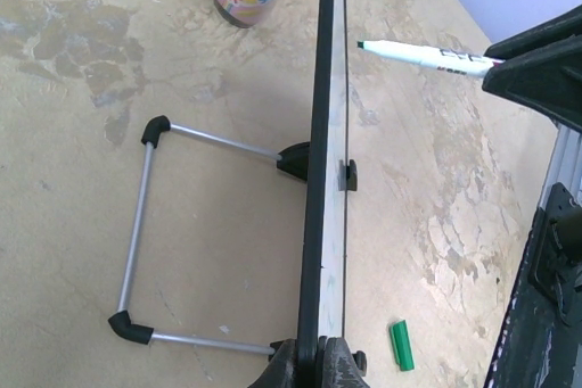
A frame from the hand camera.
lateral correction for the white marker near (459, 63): right
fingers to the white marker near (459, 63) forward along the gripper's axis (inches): 6.2
